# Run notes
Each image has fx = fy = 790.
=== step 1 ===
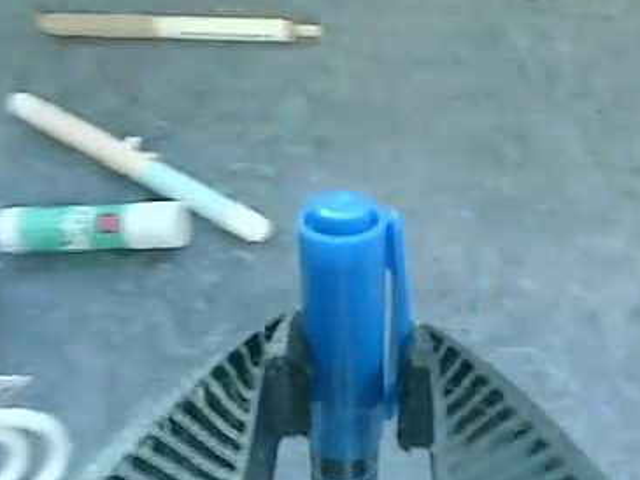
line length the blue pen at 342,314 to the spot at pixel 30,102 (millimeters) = 309
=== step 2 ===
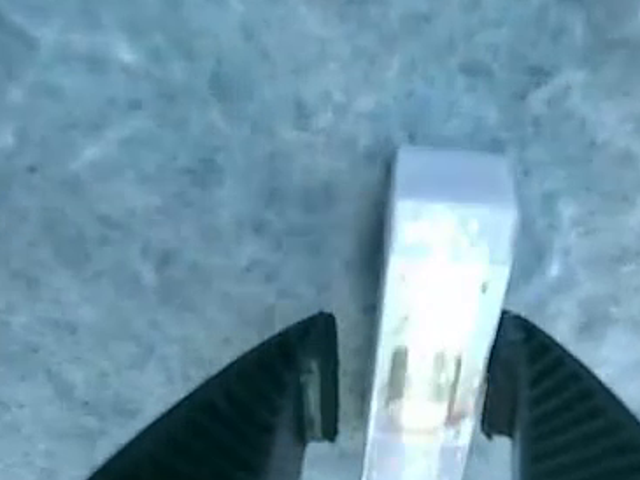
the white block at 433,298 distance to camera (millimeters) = 109
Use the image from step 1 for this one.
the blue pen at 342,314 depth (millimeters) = 120
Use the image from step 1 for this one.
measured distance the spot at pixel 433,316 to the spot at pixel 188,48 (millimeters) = 177
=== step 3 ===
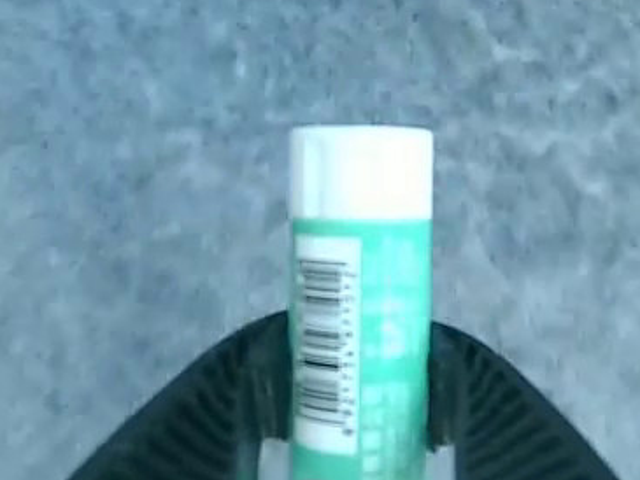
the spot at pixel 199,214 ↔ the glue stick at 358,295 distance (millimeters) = 70
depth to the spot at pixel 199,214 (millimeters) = 175
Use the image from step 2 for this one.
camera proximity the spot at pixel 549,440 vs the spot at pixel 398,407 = spot at pixel 549,440
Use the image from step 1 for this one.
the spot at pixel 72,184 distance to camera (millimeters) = 373
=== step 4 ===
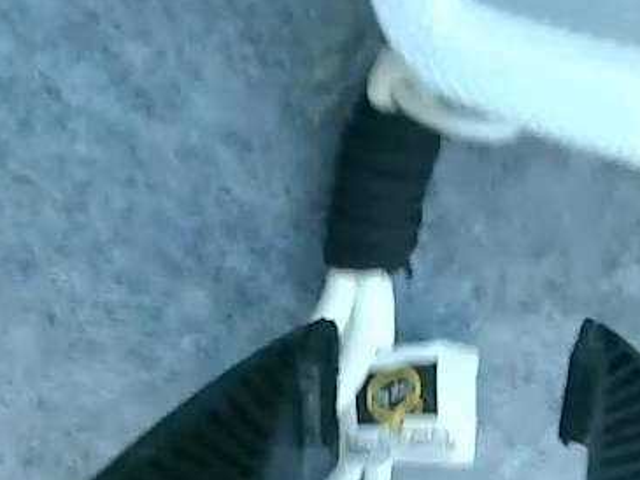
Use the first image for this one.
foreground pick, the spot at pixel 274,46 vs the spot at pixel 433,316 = spot at pixel 433,316
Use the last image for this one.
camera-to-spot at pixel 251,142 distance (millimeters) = 148
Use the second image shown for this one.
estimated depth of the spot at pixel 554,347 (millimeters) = 115
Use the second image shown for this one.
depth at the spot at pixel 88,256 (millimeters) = 126
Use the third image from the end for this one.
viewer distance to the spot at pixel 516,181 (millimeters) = 109
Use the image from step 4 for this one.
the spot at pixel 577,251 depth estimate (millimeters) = 148
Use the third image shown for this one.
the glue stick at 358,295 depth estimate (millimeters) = 114
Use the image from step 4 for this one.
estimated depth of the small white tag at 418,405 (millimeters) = 156
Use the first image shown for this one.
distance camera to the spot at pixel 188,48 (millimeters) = 385
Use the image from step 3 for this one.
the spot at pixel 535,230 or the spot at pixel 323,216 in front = spot at pixel 323,216
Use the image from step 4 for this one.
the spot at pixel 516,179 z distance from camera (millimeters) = 145
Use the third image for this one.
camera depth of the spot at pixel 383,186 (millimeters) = 113
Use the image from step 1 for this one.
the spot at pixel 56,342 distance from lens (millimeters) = 348
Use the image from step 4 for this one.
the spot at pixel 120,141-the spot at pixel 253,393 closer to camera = spot at pixel 253,393
